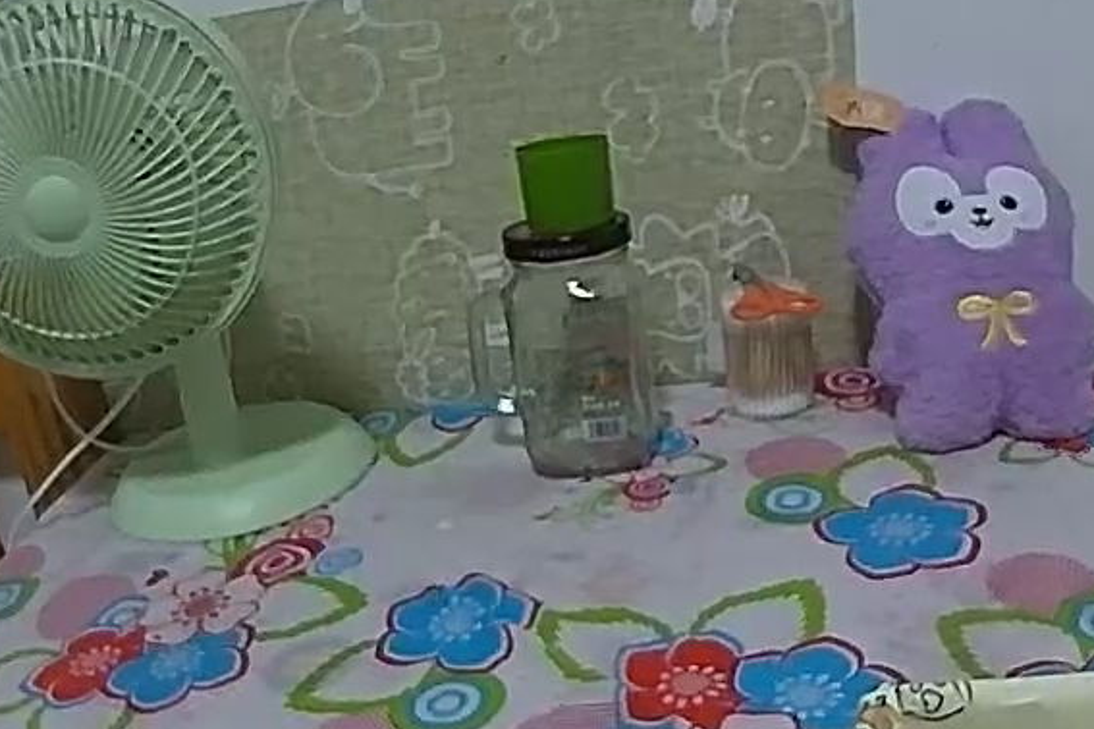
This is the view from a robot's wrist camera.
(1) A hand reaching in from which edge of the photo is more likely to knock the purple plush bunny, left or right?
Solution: right
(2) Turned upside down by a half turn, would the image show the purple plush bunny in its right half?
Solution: no
